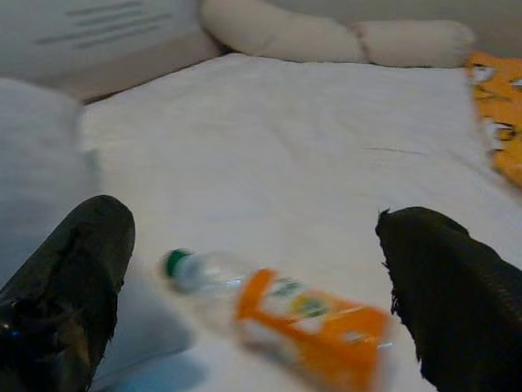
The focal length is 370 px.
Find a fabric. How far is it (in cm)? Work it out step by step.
Pixel: (325, 39)
Edges: (203, 0), (347, 61)
Span in pixels = sqrt((347 - 203)**2 + (61 - 0)**2) = 156 px
True span ~ 45.3 cm
Depth = focal length * true span / span in pixels = 370 * 45.3 / 156 = 107.4 cm
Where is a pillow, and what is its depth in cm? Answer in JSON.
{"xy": [440, 44], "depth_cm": 89.8}
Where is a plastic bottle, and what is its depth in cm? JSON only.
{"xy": [332, 337], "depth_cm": 23.0}
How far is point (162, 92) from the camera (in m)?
0.835
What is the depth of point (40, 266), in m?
0.067
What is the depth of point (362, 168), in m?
0.504
